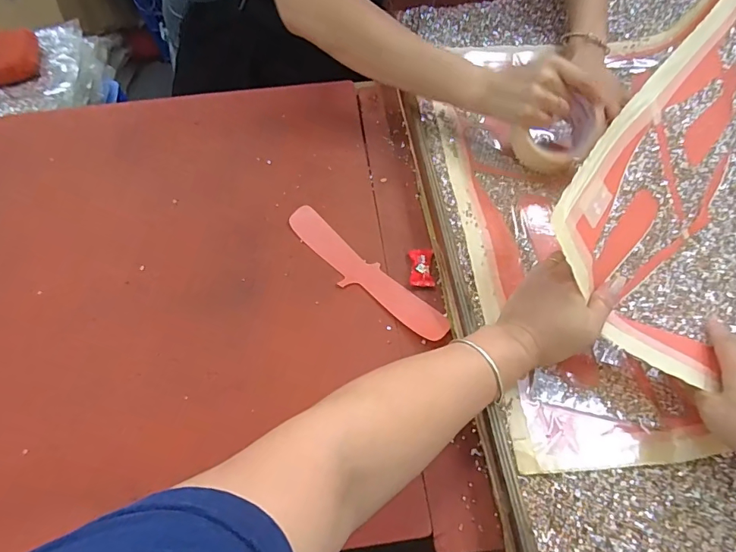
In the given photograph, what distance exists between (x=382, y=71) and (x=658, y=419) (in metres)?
0.481

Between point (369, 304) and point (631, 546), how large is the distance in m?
0.307

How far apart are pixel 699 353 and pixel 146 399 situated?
0.511 meters

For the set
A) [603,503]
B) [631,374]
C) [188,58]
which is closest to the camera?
[603,503]

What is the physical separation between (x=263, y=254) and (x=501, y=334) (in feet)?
0.937

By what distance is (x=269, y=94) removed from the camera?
651 millimetres

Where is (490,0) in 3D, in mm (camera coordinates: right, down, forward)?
(205, -460, 747)

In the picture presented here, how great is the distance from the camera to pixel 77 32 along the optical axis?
96.2 centimetres

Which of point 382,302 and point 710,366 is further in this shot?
point 382,302

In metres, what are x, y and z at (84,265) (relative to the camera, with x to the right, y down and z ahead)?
(-0.326, -0.012, 0.515)

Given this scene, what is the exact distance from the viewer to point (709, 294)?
45.0 centimetres

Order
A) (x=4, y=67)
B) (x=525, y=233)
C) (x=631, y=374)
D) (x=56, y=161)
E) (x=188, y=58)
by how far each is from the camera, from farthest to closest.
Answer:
(x=4, y=67), (x=188, y=58), (x=56, y=161), (x=525, y=233), (x=631, y=374)

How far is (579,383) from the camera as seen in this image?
0.425 m

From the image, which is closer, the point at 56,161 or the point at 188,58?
the point at 56,161

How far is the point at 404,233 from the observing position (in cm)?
52.5

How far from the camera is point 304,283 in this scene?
1.637 ft

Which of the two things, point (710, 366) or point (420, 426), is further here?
point (710, 366)

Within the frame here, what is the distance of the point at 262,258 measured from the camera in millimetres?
521

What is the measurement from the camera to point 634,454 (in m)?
0.389

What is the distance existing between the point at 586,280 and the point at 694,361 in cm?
11.5

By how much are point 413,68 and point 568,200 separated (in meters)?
0.288

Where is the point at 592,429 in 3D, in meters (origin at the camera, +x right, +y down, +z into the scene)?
(0.200, 0.137, 0.400)

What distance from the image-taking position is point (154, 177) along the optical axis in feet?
1.845
